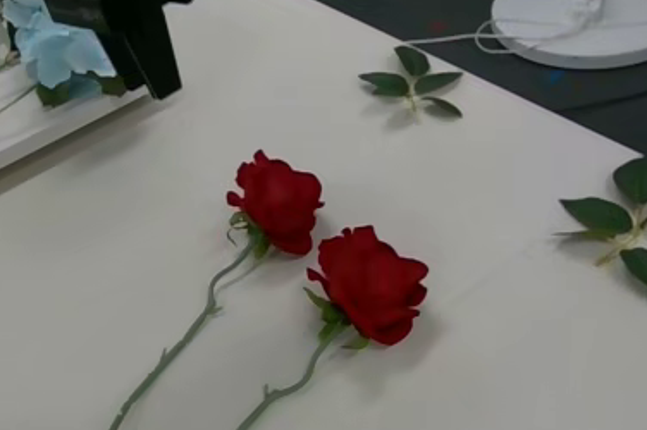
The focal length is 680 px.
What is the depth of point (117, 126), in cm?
80.8
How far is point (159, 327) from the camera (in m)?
0.57
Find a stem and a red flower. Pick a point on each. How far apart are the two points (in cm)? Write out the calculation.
Stem: pixel (269, 398), depth ≈ 50.0 cm
Red flower: pixel (372, 286), depth ≈ 49.0 cm
Offset in the image plane ≈ 11.2 cm
Depth offset = 50.0 - 49.0 = 1.0 cm
Straight-line distance = √(offset in the image plane² + depth offset²) = √(11.2² + 1.0²) = 11.2 cm
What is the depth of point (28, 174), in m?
0.78
